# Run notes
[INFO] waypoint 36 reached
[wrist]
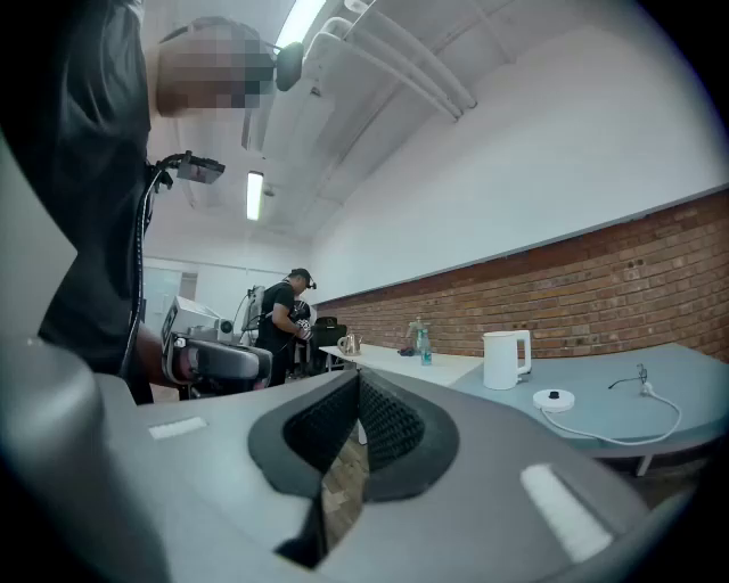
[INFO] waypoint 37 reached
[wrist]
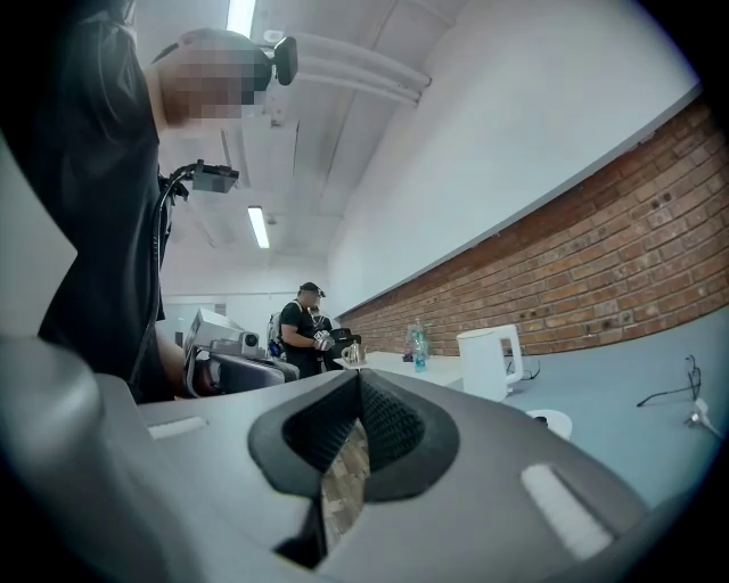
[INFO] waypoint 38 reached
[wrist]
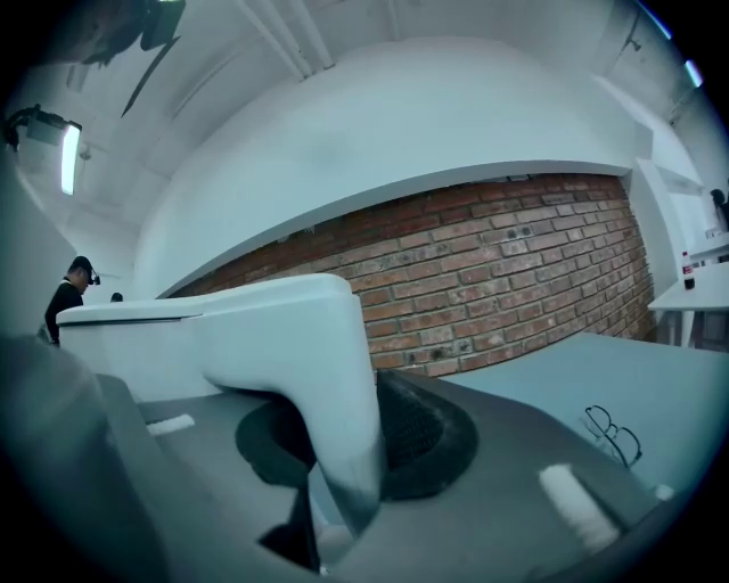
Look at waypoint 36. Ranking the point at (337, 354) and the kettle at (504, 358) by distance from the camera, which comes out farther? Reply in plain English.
The point at (337, 354) is the farther one.

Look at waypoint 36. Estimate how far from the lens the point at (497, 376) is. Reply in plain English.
53 centimeters.

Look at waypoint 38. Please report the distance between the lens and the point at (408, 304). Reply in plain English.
Roughly 58 centimeters.

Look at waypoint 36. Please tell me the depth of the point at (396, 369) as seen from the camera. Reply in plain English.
Roughly 96 centimeters from the viewpoint.

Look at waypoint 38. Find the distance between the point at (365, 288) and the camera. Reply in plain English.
The depth is 63 centimeters.

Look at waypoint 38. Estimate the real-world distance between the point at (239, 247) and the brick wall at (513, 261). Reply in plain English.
Around 113 centimeters, point to point.

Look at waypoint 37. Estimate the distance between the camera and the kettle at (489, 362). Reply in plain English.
Roughly 42 centimeters.

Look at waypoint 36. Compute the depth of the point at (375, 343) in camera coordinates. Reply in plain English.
About 199 centimeters from the camera.

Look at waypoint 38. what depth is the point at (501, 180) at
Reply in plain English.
About 51 centimeters.

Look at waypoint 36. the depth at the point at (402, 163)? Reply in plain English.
Approximately 167 centimeters.

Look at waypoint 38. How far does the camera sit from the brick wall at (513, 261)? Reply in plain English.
Roughly 49 centimeters from the viewpoint.

